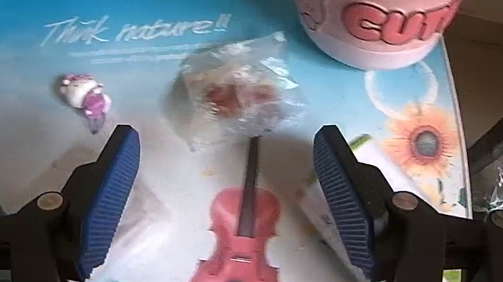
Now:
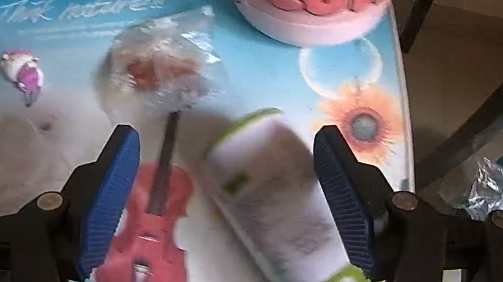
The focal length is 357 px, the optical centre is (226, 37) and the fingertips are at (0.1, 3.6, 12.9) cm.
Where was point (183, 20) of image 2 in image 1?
[256, 46]
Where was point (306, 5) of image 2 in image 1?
[384, 35]
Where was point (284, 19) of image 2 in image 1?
[360, 47]
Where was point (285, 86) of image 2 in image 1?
[353, 107]
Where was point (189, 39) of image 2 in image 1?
[266, 65]
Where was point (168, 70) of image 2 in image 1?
[250, 96]
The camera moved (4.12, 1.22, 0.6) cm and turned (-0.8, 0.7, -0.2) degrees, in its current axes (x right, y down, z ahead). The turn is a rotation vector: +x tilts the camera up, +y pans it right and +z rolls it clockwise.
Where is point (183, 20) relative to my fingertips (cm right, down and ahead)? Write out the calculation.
Match in image 1: (256, 46)
Lens distortion: small
Without the rotation = (256, 46) rotated by (0.8, -0.7, 0.2) degrees = (252, 41)
Parallax in x = 252 - 183 = 69 px
Pixels from centre = 252 - 226 = 26 px
Depth = (focal length · move right - pixels from centre · move ahead) / parallax = (357 · 4.12 - 26 · 0.6) / 69 = (1470.84 - 15.6) / 69 = 1455.24 / 69 = 21.1 cm
Right of the camera = (x - centre x) · depth / focal length = (183 - 226) · 21.1 / 357 = -2.5 cm
Down from the camera = (y - centre y) · depth / focal length = (20 - 37) · 21.1 / 357 = -1.0 cm
Offset = (right, down, depth) - fingertips = (-2.5, -1.0, 21.1) - (0.1, 3.6, 12.9) = (-2.6, -4.6, 8.2) cm
Would the fingertips close on that exact spot? no
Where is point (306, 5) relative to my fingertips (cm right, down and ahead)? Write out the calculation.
Match in image 1: (384, 35)
Lens distortion: too large to triangulate
Depth ≈ 16.8 cm
Right of the camera = (x - centre x) · depth / focal length = (306 - 226) · 16.8 / 357 = 3.8 cm
Down from the camera = (y - centre y) · depth / focal length = (5 - 37) · 16.8 / 357 = -1.5 cm
Offset = (right, down, depth) - fingertips = (3.8, -1.5, 16.8) - (0.1, 3.6, 12.9) = (3.7, -5.1, 3.9) cm
Would the fingertips close on that exact spot? no
